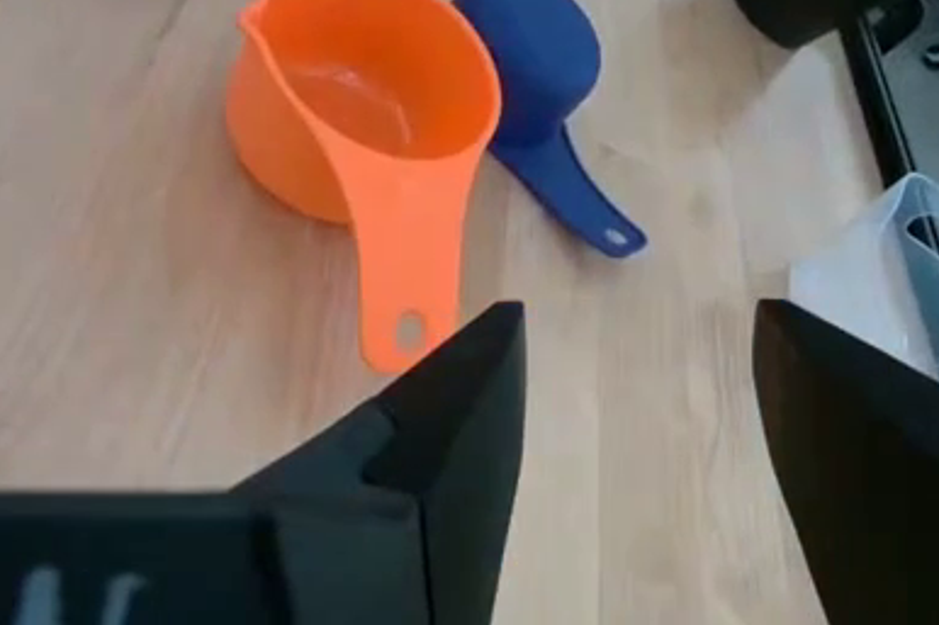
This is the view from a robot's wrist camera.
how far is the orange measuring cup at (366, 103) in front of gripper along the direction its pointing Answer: Around 19.0 cm to go.
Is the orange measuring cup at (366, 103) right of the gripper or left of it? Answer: Left, as far as I can tell.
